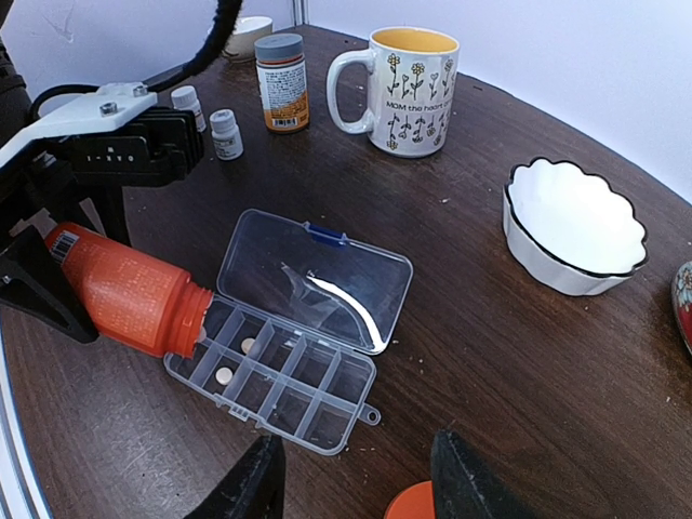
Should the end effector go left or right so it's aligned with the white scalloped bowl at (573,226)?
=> Right for the white scalloped bowl at (573,226).
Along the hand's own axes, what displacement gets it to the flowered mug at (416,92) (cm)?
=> Measured from the fingertips in the end effector's frame, the flowered mug at (416,92) lies 5.6 cm right, 10.1 cm up and 27.8 cm forward.
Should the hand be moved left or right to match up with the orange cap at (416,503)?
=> That's right.
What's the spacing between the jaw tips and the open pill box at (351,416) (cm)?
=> 11.3 cm.
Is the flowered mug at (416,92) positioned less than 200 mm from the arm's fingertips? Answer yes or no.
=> No
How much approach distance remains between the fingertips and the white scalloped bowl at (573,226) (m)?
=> Close to 0.224 m.
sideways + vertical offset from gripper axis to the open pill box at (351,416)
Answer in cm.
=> Move the gripper 0.2 cm left and 7.7 cm down.
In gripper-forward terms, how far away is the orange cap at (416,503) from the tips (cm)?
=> Approximately 4.1 cm.
